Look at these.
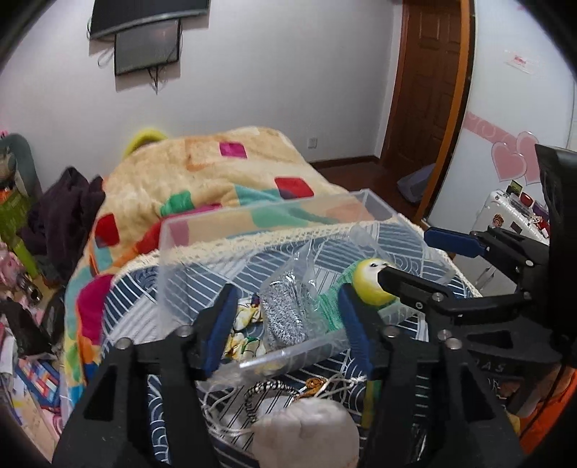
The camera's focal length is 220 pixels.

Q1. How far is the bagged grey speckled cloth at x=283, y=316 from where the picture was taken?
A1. around 16.5 cm

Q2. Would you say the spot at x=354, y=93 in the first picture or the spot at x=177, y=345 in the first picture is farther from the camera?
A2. the spot at x=354, y=93 in the first picture

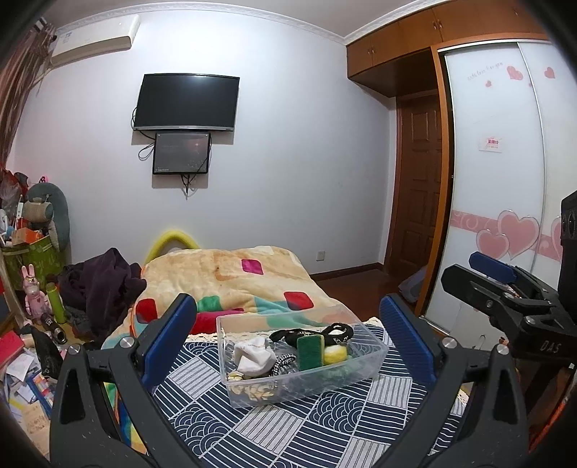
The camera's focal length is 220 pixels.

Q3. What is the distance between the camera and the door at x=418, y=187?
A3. around 186.2 cm

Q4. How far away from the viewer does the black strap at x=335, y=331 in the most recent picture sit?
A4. around 35.2 cm

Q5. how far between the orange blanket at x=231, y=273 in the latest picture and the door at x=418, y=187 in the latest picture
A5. around 191.6 cm

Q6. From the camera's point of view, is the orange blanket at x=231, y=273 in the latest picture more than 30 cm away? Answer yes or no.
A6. yes

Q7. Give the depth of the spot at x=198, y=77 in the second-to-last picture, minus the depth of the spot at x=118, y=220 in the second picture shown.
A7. -20.9 cm

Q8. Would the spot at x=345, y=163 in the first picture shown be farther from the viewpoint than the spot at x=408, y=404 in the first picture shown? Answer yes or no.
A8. yes

